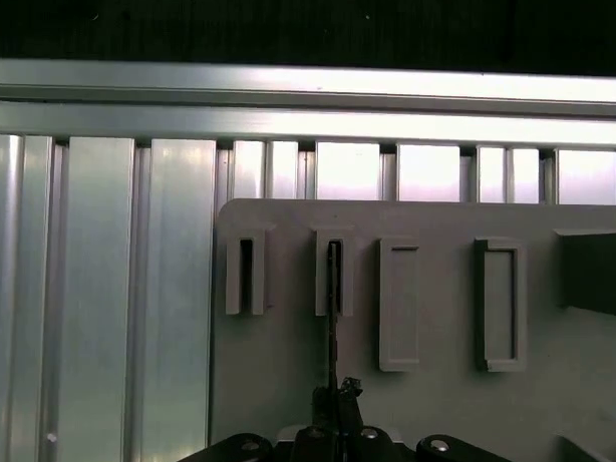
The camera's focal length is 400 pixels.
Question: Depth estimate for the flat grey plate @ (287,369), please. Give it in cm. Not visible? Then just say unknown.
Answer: 18.2

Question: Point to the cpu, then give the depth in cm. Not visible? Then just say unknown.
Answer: unknown

